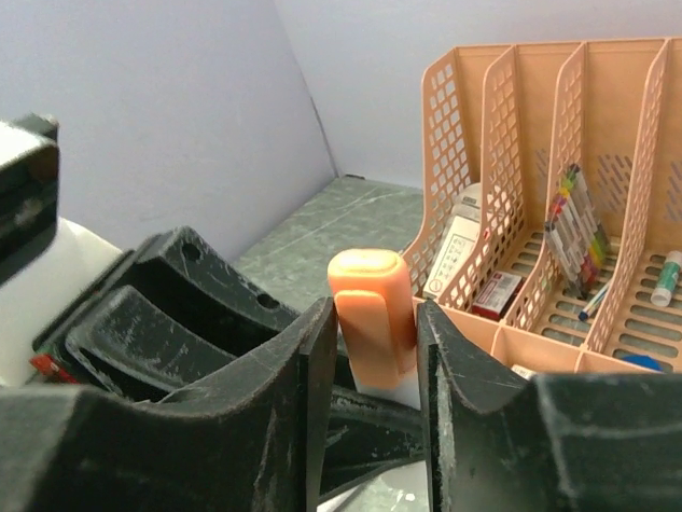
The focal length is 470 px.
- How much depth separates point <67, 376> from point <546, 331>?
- Point <546, 331> sits 38.6 centimetres further back.
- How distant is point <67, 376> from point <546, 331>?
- That's roughly 50.6 centimetres.
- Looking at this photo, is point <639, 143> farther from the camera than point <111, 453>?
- yep
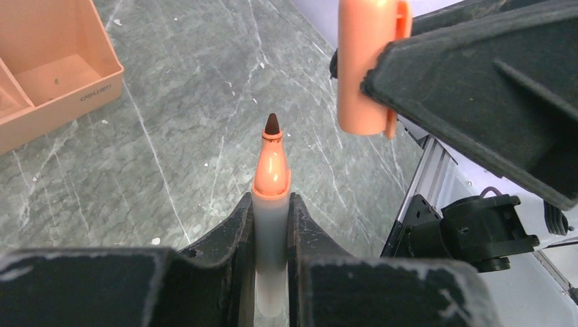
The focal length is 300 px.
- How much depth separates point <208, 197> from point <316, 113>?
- Point <316, 113> sits 15.6 centimetres further back.
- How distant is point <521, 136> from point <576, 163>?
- That's roughly 1.9 centimetres.
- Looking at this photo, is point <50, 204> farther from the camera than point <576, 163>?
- yep
